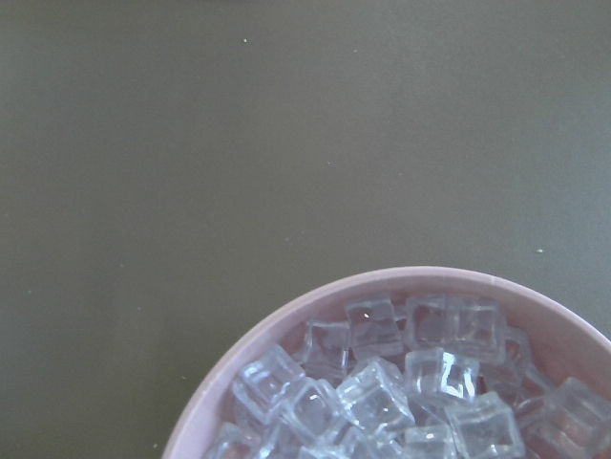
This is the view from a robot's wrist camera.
**Question:** How far back is point (54, 385) relative to point (502, 359), as seen by the camera (inches)?
**Answer:** About 2.3 inches.

